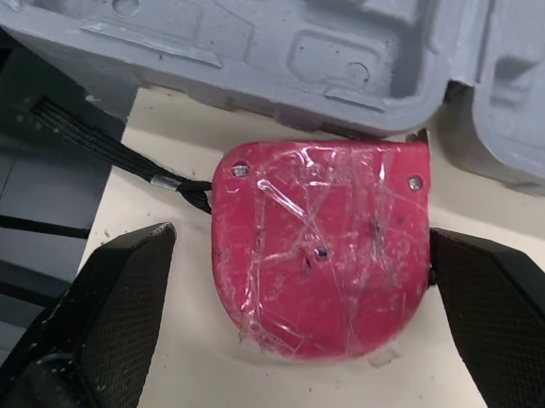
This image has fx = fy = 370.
1. Length of the straight line joining the red tape measure located at [321, 254] and pixel [230, 232]? No need to be exact.
roughly 0.02 m
2. Where along the depth axis is pixel [93, 65], counting from the camera? No need to be exact.
roughly 0.10 m
3. At what distance from the camera does pixel [277, 52] appear? No need to be exact.
roughly 0.10 m
4. Give me the depth of the red tape measure located at [321, 254]. No need to be exact.
roughly 0.09 m
5. how far away is pixel [498, 79] from the camera in this shot
No need to be exact.
roughly 0.10 m
